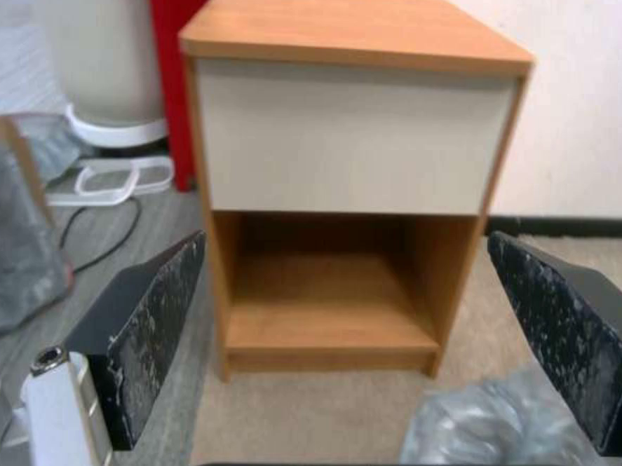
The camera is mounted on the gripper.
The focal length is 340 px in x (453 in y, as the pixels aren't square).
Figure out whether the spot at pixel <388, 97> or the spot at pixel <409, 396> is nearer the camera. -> spot at pixel <388, 97>
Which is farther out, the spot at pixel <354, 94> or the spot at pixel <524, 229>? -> spot at pixel <524, 229>
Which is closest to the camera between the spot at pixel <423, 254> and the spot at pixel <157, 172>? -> spot at pixel <423, 254>
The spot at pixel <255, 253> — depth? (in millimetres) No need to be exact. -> 717
